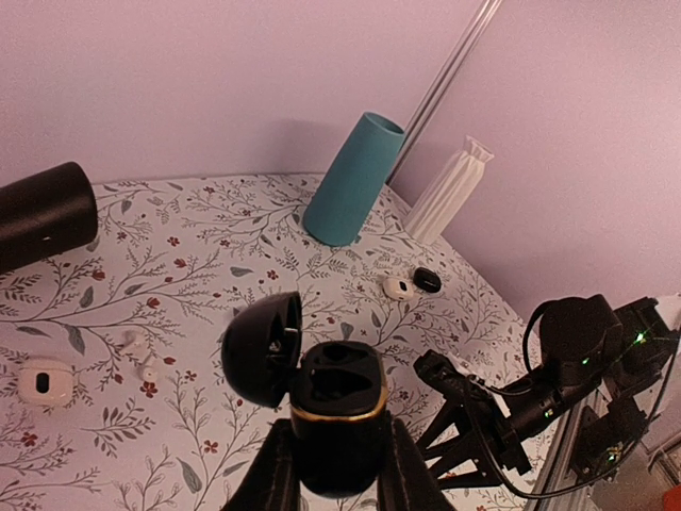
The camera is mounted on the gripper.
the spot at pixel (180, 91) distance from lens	45cm
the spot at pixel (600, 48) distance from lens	55cm
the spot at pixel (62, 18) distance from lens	27cm
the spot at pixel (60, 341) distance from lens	28cm
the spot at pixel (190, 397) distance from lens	31cm
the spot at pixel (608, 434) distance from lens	45cm
